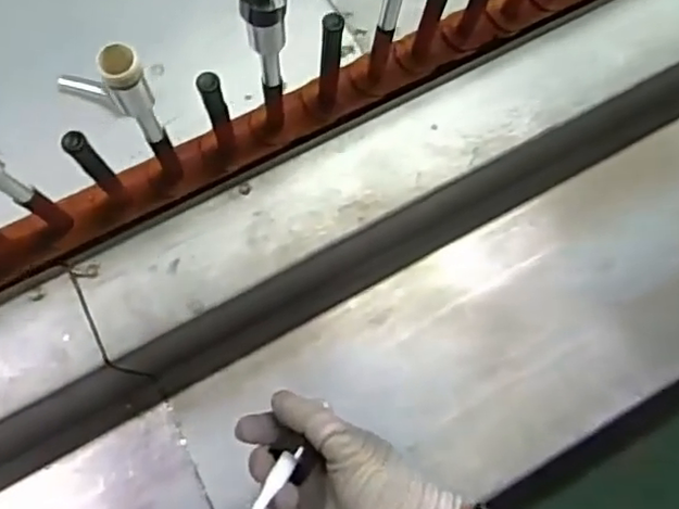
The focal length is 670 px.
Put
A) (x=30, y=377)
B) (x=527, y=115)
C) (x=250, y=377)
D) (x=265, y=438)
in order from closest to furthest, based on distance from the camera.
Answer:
(x=265, y=438) < (x=30, y=377) < (x=527, y=115) < (x=250, y=377)

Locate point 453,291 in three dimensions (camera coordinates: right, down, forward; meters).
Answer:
(0.125, 0.036, 0.774)

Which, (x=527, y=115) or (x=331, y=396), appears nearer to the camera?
(x=527, y=115)

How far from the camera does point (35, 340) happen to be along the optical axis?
0.573 meters

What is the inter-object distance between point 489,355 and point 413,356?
0.272 ft

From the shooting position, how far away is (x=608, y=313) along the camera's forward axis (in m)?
0.806

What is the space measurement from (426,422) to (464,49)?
402 millimetres

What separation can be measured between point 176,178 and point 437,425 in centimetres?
39.8

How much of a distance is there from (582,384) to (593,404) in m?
0.022

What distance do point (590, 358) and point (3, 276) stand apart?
0.615 metres

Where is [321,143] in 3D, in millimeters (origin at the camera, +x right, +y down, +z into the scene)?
(-18, -106, 621)

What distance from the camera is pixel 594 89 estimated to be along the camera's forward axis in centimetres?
66.0

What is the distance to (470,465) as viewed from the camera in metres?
0.764

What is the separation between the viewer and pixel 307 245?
1.984 ft

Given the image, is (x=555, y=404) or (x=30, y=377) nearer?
(x=30, y=377)

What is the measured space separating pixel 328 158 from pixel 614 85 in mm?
298

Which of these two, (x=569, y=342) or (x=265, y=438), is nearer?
(x=265, y=438)

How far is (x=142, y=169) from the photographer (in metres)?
0.580

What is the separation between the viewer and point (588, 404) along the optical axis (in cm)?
78.1

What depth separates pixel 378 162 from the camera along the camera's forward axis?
623 millimetres

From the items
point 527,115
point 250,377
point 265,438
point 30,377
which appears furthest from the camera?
point 250,377

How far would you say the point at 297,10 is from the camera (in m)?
0.662

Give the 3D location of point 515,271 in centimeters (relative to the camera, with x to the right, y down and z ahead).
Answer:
(19.9, 1.5, 79.4)
